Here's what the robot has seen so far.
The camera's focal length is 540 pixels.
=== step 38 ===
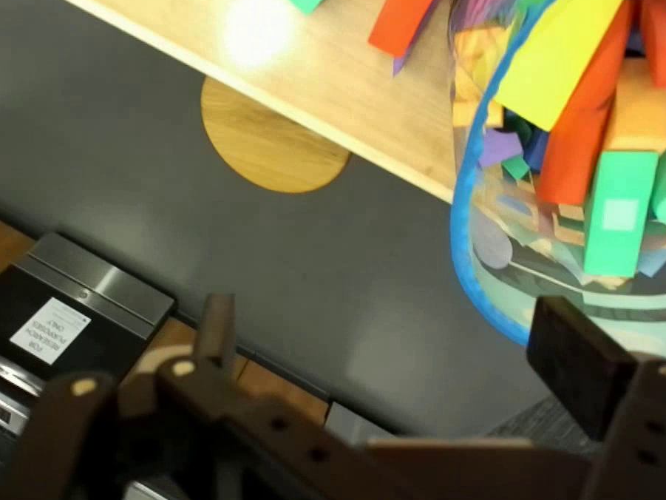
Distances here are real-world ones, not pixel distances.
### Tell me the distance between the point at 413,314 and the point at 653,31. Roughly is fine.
1.9 metres

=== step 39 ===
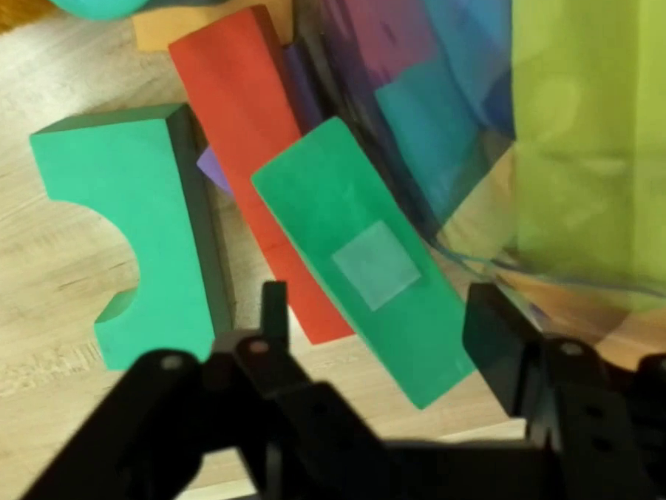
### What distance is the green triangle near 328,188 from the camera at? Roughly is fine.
0.2 metres

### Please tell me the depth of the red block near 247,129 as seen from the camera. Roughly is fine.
0.2 metres

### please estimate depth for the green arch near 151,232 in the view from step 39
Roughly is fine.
0.3 metres

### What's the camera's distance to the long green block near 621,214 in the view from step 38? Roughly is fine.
0.4 metres

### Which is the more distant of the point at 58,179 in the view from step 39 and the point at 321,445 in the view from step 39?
the point at 58,179 in the view from step 39

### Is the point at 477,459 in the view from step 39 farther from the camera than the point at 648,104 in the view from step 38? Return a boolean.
false

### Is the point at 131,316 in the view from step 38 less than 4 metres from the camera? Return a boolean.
true

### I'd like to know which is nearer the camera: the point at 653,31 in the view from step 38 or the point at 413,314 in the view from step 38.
the point at 653,31 in the view from step 38

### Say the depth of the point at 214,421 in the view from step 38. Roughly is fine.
0.1 metres

